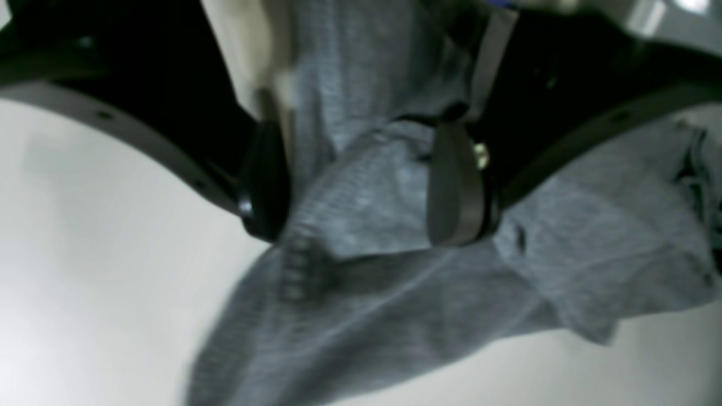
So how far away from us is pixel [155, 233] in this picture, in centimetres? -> The depth is 10.1 cm.
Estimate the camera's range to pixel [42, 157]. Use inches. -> 3.5 in.
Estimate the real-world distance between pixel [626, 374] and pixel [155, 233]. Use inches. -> They're about 12.1 in apart.
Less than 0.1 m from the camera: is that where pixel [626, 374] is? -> No.
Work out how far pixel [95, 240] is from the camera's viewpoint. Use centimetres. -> That's 9.3 cm.
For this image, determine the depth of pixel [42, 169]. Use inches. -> Roughly 3.5 in from the viewpoint.
